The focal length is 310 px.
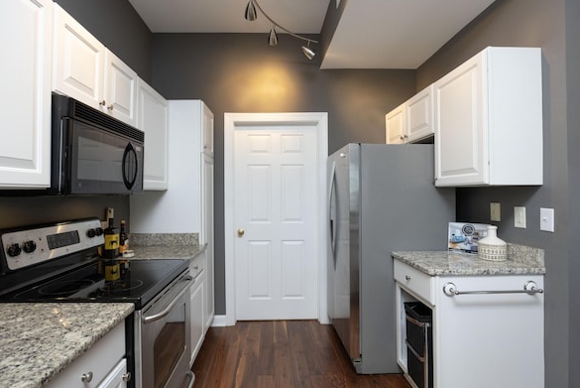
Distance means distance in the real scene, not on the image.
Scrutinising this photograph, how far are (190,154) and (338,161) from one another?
1.22m

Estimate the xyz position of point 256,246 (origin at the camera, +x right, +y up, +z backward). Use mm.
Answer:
(-346, -533, -3105)

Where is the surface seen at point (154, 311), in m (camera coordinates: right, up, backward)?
(-0.62, -0.53, -1.37)

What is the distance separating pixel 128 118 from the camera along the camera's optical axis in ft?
6.11

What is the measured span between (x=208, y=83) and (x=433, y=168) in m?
2.18

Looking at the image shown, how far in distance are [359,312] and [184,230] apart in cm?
149

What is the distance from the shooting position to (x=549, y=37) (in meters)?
1.62

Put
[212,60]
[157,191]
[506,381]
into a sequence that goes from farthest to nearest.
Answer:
[212,60]
[157,191]
[506,381]

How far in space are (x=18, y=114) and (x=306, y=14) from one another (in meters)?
2.40

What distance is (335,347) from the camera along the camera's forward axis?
2.59 meters

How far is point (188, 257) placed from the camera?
2061mm

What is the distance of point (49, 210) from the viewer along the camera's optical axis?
5.24ft

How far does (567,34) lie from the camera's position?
154cm

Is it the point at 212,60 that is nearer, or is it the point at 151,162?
the point at 151,162

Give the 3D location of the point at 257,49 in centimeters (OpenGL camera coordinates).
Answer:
(-33, 144, -299)

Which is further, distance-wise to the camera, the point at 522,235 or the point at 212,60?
the point at 212,60

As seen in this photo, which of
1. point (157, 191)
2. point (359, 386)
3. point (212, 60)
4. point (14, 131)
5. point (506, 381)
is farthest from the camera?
point (212, 60)

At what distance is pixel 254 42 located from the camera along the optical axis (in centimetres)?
299

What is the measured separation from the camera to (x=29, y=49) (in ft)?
3.45

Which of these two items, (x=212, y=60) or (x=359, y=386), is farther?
(x=212, y=60)

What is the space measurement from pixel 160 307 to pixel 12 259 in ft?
2.11

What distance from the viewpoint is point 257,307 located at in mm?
3108

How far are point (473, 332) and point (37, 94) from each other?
230cm
